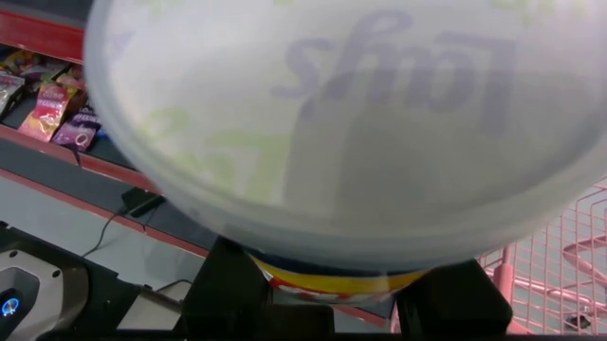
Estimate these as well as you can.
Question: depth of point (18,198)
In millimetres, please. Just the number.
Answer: 1285

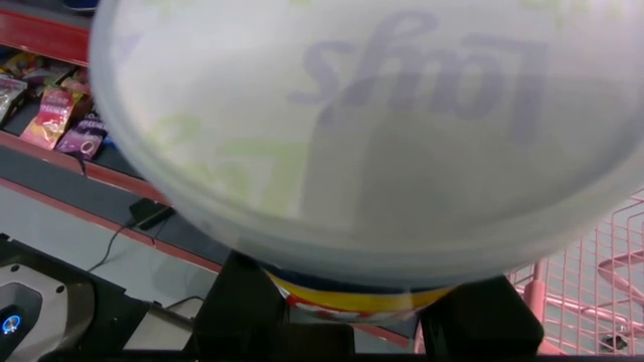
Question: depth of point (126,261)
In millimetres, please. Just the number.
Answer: 1169

